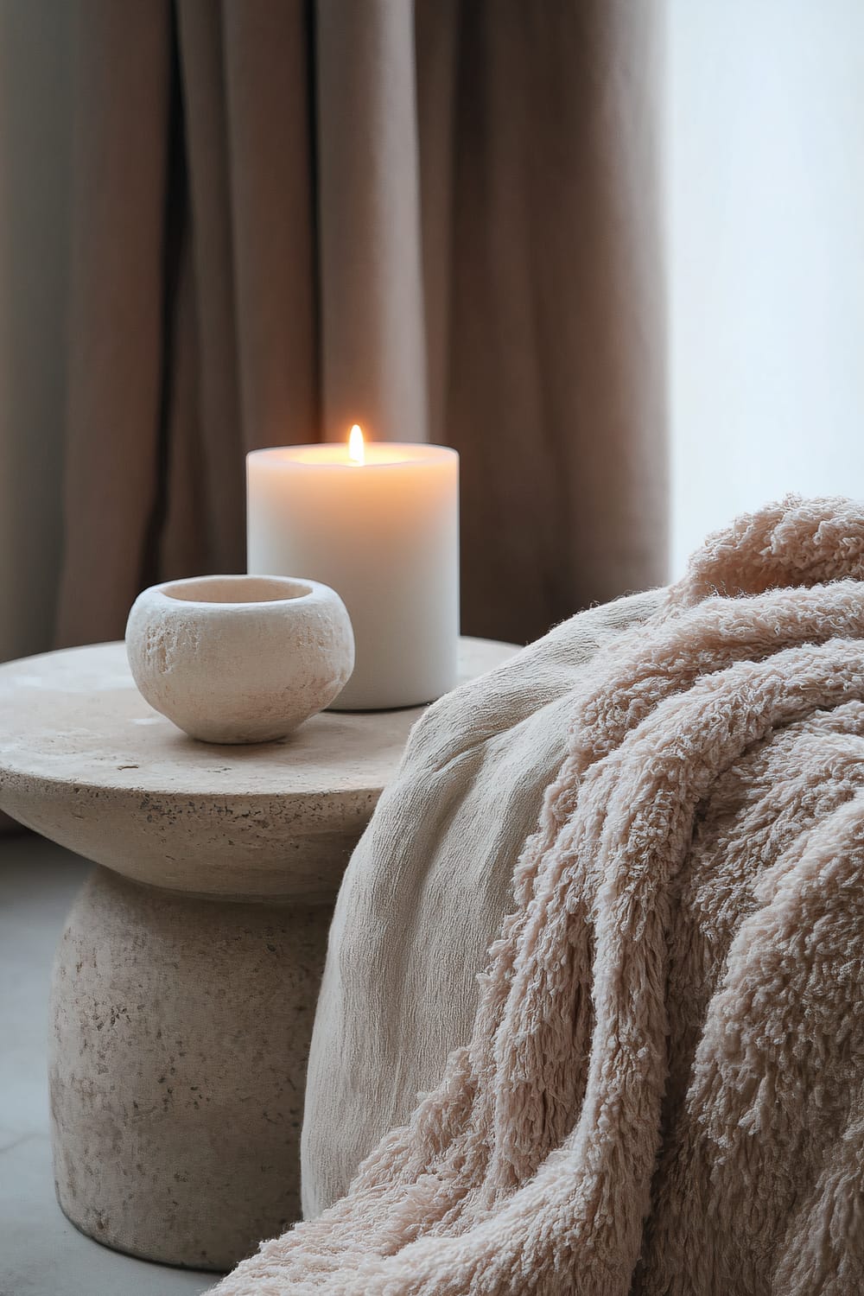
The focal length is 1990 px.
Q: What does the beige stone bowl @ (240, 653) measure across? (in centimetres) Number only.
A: 11
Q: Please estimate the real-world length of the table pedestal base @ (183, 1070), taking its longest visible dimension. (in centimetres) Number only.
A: 19
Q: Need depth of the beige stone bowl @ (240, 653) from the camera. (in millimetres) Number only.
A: 993
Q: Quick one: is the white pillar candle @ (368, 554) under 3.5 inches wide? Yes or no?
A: no
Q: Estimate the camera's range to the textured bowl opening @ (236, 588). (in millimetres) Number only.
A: 1072
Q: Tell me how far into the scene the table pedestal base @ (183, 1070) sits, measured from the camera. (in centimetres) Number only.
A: 105
